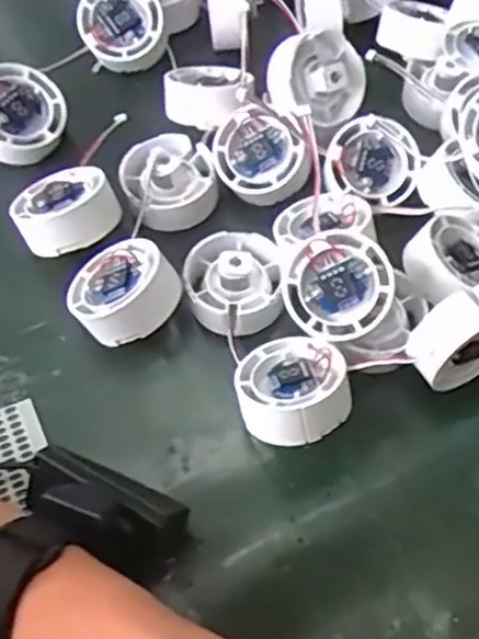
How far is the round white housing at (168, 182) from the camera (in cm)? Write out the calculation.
Edges: (119, 181), (218, 181)
True size ≈ 5.9 cm
Size in the image = 218 - 119 = 99 px
Focal length ≈ 730 px
Depth = focal length * true size / size in the image = 730 * 5.9 / 99 = 43.5 cm
